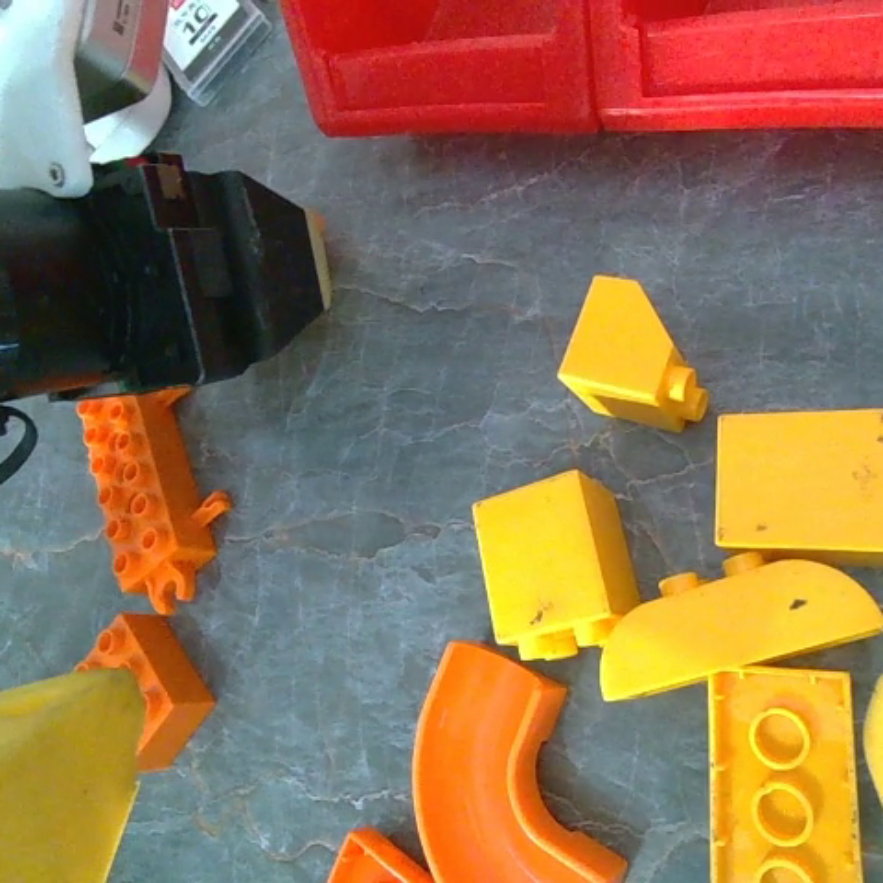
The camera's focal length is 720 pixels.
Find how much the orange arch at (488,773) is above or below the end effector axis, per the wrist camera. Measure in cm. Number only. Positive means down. 9.2
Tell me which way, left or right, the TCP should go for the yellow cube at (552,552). right
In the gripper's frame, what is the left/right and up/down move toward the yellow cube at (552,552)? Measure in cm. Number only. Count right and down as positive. [1.2, 3.5]
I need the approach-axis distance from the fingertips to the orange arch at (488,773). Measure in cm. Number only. 6.3
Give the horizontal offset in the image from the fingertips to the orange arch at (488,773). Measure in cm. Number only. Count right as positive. -0.5
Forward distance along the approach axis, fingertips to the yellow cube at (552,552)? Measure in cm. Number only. 8.3
